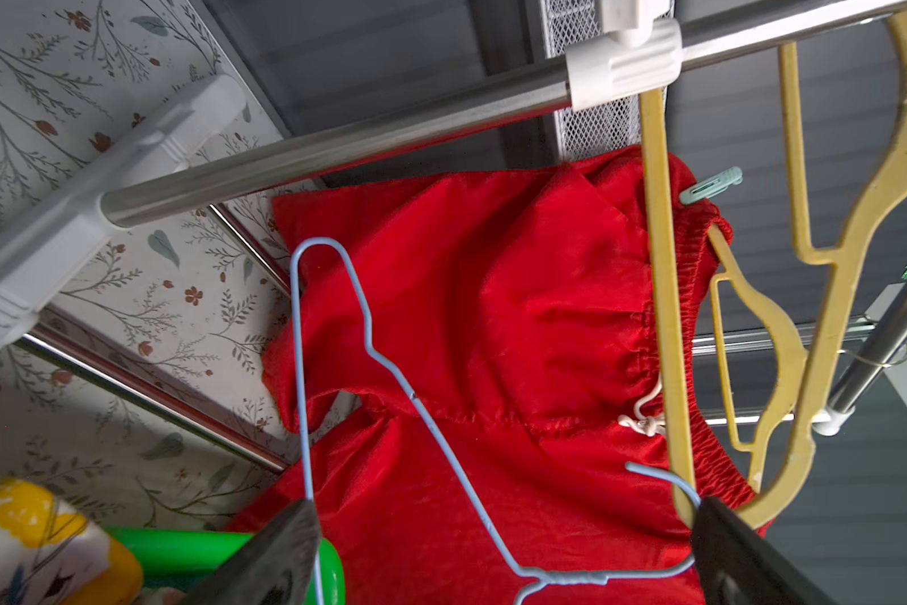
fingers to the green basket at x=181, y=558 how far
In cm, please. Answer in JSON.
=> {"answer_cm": 25.1}
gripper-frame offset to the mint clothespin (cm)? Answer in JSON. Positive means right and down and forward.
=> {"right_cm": 19.0, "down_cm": -1.4, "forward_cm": 30.1}
